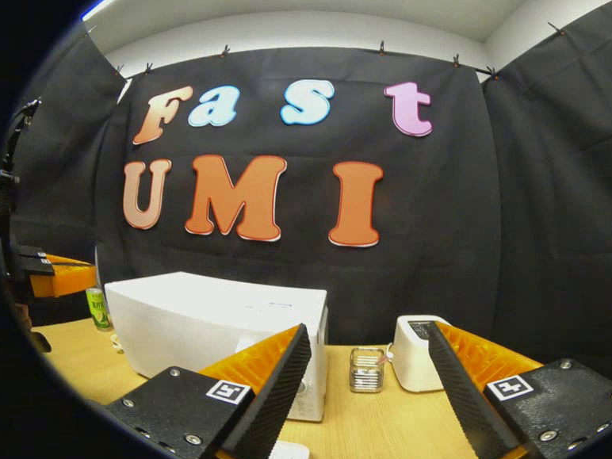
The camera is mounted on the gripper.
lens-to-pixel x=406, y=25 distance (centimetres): 126
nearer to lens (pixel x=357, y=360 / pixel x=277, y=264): pixel x=357, y=360
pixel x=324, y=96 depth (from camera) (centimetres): 78
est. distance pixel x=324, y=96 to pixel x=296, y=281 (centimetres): 71
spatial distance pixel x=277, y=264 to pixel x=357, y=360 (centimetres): 40
